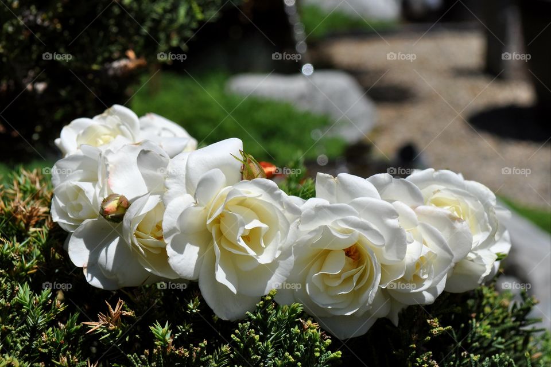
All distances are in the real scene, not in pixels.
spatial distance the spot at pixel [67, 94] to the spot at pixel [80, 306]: 17.6cm.
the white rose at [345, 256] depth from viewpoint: 46.0cm.
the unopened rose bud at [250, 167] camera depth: 46.1cm.
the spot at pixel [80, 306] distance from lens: 47.4cm.
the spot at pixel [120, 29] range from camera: 59.1cm.
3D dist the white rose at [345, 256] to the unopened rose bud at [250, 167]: 7.0cm.
